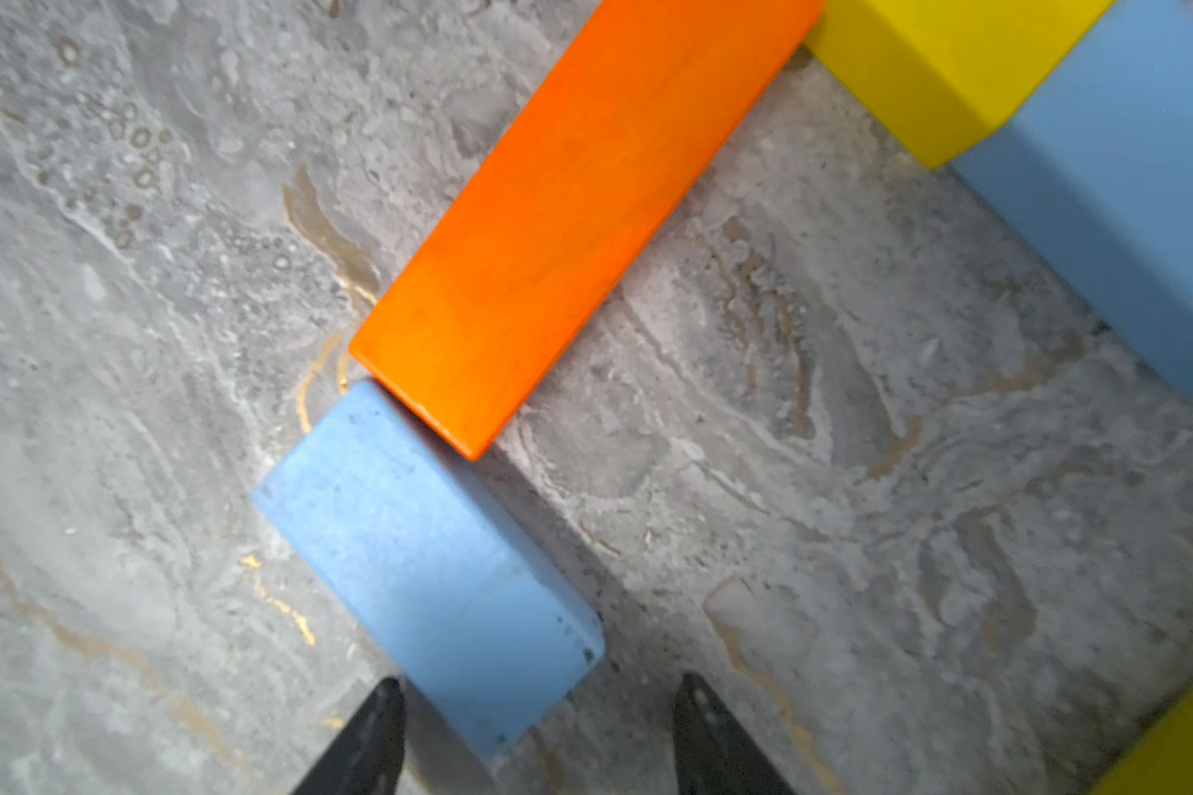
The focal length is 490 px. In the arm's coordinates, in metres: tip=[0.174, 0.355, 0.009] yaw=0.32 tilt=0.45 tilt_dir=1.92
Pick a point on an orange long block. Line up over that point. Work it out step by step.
Orange long block: pixel (634, 111)
Spot straight below the gripper: (548, 701)
Offset right in the image ≈ 0.013 m
Offset up in the image ≈ 0.098 m
Image right, in the arm's axes = (cos(yaw), sin(yaw)) = (cos(0.32), sin(0.32)) = (0.949, 0.315)
Image up, in the arm's axes = (-sin(yaw), cos(yaw)) = (-0.315, 0.949)
Move = offset right · image right + offset up · image up = 0.013 · (0.949, 0.315) + 0.098 · (-0.315, 0.949) = (-0.019, 0.097) m
Goal = tip + move = (0.174, 0.355) + (-0.019, 0.097) = (0.155, 0.452) m
Distance to move = √((-0.019)² + 0.097²) = 0.099 m
Lined up to begin with (within 0.02 m)? 0.099 ≥ 0.02, so no
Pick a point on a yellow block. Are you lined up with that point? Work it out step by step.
Yellow block: pixel (940, 65)
Spot straight below the gripper: (548, 701)
Offset right in the image ≈ 0.061 m
Offset up in the image ≈ 0.104 m
Image right, in the arm's axes = (cos(yaw), sin(yaw)) = (cos(0.32), sin(0.32)) = (0.949, 0.315)
Image up, in the arm's axes = (-sin(yaw), cos(yaw)) = (-0.315, 0.949)
Move = offset right · image right + offset up · image up = 0.061 · (0.949, 0.315) + 0.104 · (-0.315, 0.949) = (0.025, 0.118) m
Goal = tip + move = (0.174, 0.355) + (0.025, 0.118) = (0.199, 0.473) m
Distance to move = √(0.025² + 0.118²) = 0.121 m
Lined up (within 0.02 m)? 0.121 ≥ 0.02, so no
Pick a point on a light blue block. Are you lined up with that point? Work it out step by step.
Light blue block: pixel (382, 505)
Spot straight below the gripper: (548, 701)
Offset right in the image ≈ -0.028 m
Offset up in the image ≈ 0.039 m
Image right, in the arm's axes = (cos(yaw), sin(yaw)) = (cos(0.32), sin(0.32)) = (0.949, 0.315)
Image up, in the arm's axes = (-sin(yaw), cos(yaw)) = (-0.315, 0.949)
Move = offset right · image right + offset up · image up = -0.028 · (0.949, 0.315) + 0.039 · (-0.315, 0.949) = (-0.039, 0.028) m
Goal = tip + move = (0.174, 0.355) + (-0.039, 0.028) = (0.135, 0.383) m
Distance to move = √((-0.039)² + 0.028²) = 0.048 m
Lined up (within 0.02 m)? 0.048 ≥ 0.02, so no
